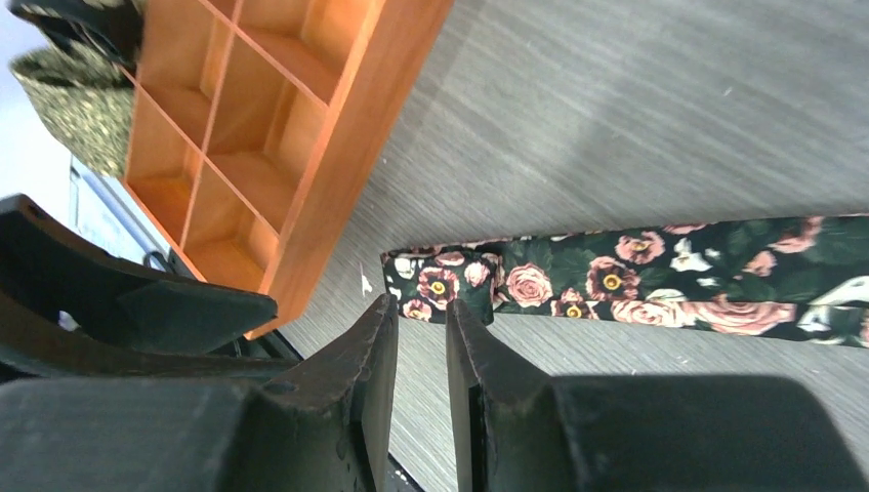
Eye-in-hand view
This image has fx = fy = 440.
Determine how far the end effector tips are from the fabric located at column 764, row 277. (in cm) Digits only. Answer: 13
